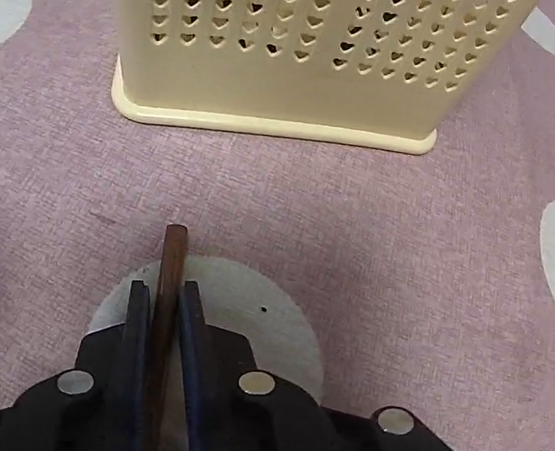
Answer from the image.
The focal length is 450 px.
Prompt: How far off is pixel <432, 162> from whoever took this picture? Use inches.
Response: 7.2 inches

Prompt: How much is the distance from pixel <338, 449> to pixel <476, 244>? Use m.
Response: 0.120 meters

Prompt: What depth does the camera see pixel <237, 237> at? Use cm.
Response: 14.5 centimeters

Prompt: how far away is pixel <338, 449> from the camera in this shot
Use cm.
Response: 7.8 centimeters

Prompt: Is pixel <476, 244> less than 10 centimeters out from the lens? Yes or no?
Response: no

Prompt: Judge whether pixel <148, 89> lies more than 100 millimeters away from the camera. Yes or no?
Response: yes

